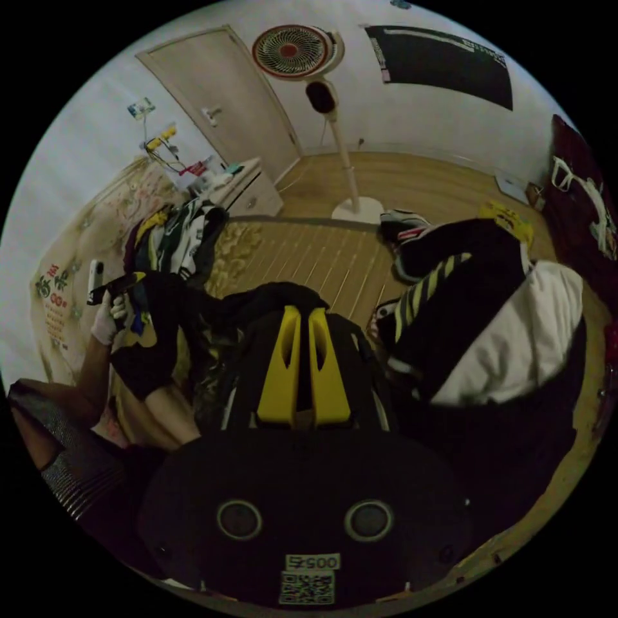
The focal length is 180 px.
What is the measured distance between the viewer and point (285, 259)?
735 mm

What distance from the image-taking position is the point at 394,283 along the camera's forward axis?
21.88 inches

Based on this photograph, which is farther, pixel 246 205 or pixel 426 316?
pixel 246 205

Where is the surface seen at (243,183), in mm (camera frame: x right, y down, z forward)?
(-587, -1141, 1288)

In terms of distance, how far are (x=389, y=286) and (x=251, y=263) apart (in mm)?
605

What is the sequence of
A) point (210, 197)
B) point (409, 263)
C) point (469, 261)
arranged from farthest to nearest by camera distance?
point (210, 197)
point (409, 263)
point (469, 261)

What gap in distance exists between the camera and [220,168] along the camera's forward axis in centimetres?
136.2

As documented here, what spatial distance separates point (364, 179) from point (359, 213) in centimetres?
69.3

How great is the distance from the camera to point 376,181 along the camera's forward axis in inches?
62.98

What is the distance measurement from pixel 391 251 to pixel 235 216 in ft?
3.24

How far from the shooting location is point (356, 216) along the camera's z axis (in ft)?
4.73

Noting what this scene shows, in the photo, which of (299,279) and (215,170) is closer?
(299,279)

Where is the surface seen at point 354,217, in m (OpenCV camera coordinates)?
(0.384, -0.853, 1.440)

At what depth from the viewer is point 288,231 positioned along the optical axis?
794mm

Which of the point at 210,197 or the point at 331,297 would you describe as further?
the point at 210,197

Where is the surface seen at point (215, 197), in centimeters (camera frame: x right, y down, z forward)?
(-79.2, -96.6, 120.6)

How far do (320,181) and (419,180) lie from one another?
3.815 feet

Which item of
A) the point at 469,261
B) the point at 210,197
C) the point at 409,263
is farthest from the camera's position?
the point at 210,197

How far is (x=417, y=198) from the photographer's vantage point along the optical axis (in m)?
1.36

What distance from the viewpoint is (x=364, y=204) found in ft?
4.83

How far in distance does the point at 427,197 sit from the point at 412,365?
1.83 meters

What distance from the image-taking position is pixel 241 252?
2.824 feet

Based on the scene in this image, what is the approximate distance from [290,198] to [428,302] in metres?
2.16
